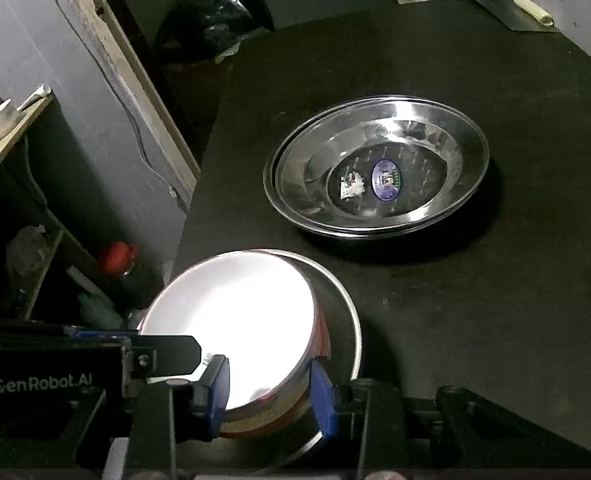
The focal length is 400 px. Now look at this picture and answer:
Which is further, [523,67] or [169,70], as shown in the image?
[169,70]

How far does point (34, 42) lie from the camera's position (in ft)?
2.643

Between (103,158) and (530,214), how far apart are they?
1158 millimetres

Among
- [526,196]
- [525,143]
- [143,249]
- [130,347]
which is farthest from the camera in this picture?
[143,249]

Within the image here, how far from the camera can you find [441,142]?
29.5 cm

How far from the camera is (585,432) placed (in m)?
0.151

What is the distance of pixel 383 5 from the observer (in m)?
1.133

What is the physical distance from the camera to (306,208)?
0.277 m

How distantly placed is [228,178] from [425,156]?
0.179m

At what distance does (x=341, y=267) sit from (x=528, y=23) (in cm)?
48.6

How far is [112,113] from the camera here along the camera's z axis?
99.9 centimetres

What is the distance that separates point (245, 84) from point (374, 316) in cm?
39.2

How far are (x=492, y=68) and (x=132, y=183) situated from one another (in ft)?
3.571

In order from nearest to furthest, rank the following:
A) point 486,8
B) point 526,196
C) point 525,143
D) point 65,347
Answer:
1. point 65,347
2. point 526,196
3. point 525,143
4. point 486,8

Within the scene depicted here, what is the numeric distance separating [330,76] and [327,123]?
155mm

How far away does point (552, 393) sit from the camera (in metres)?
0.172

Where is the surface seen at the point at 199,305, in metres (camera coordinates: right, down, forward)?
(-0.047, 0.032, 0.190)

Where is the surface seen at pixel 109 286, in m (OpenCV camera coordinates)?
(-0.649, 0.157, 1.301)

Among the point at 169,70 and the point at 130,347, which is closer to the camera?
the point at 130,347

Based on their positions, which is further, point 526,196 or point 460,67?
point 460,67

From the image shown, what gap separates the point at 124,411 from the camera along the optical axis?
78 millimetres

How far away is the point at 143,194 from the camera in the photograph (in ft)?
4.026

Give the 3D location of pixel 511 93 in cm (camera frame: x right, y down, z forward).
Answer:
(22.2, -15.1, 35.0)
